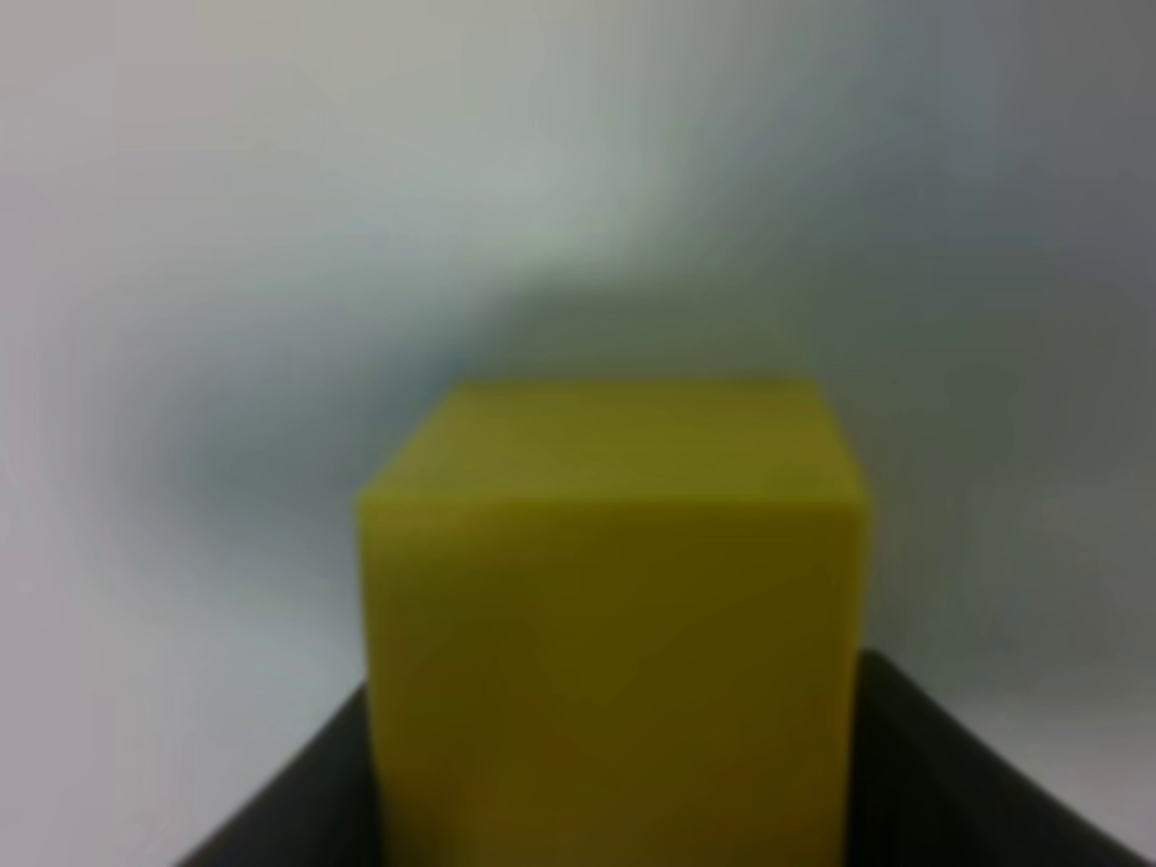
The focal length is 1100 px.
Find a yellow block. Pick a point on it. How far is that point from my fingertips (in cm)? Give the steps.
Where the fingertips would meet: at (604, 709), depth ≈ 12.0 cm
Yellow block: at (616, 615), depth ≈ 9.7 cm
Ahead = object depth − fingertip depth = 9.7 − 12.0 = -2.3 cm
Right of the fingertips ≈ 0.1 cm
Down from the fingertips ≈ -1.4 cm
Total distance = √(ahead² + right² + down²) = √((-2.3)² + 0.1² + (-1.4)²) = 2.7 cm
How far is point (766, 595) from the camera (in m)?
0.10
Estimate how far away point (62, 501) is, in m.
0.14
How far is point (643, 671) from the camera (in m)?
0.10
